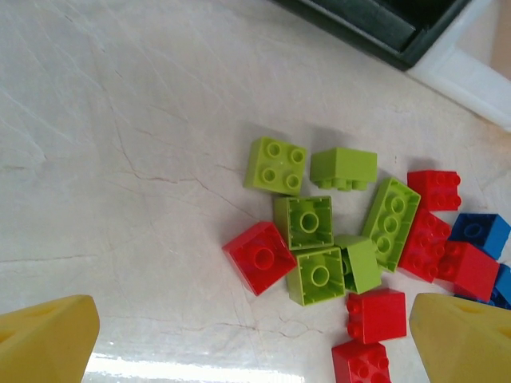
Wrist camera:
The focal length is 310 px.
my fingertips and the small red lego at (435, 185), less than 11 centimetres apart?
No
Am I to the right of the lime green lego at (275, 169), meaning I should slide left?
No
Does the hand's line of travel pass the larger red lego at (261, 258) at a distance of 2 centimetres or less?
No
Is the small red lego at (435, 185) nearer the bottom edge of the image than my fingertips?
No.
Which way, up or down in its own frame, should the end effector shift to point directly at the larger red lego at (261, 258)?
For pointing at the larger red lego at (261, 258), the required vertical shift in the end effector's frame is down.
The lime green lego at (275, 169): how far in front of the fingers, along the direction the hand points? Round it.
The axial distance from the jaws to the lime green lego at (275, 169) is 11 centimetres.
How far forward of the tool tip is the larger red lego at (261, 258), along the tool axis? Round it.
Depth-wise, along the approach, the larger red lego at (261, 258) lies in front of the fingers by 8 centimetres.
